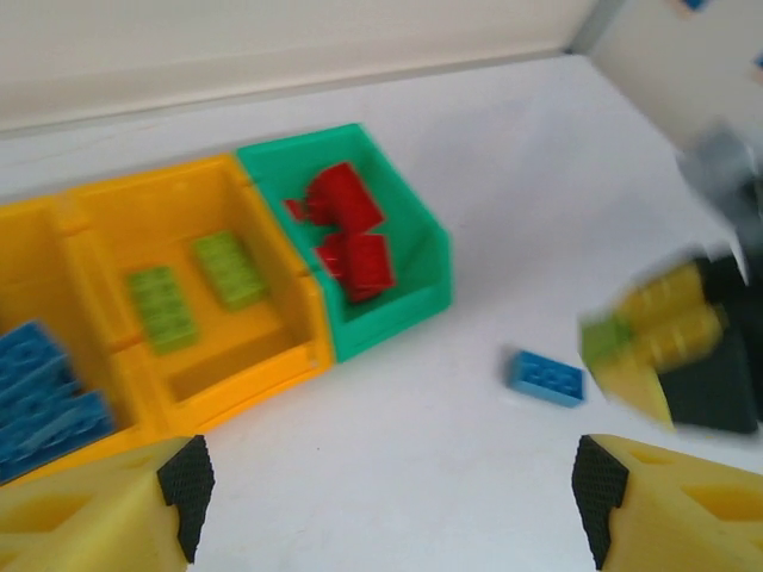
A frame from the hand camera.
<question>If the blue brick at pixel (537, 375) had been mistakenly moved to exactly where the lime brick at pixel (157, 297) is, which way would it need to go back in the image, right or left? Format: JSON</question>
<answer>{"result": "right"}</answer>
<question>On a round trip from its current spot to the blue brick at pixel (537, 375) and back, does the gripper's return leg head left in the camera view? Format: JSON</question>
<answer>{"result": "yes"}</answer>
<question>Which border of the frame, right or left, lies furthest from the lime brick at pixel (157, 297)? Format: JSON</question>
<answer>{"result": "right"}</answer>
